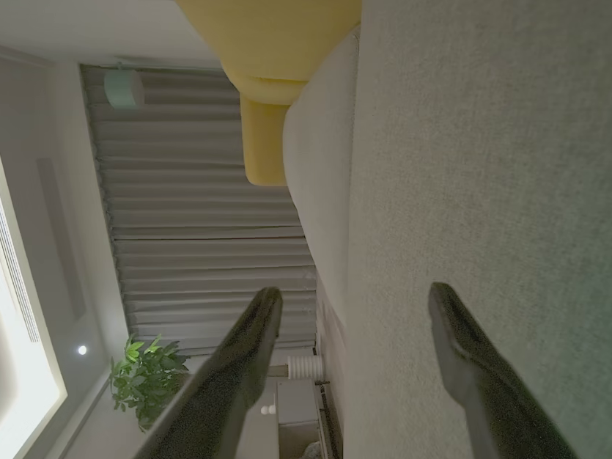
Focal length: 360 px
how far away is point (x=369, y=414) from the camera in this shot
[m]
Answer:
0.304 meters.
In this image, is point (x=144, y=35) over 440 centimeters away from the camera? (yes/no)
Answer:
No.
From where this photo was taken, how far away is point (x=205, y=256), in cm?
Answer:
395.3 centimeters.
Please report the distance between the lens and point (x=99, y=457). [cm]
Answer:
288.7 centimeters.
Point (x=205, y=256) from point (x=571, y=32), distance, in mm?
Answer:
4027 millimeters.
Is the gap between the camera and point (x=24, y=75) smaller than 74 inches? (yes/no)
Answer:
No.
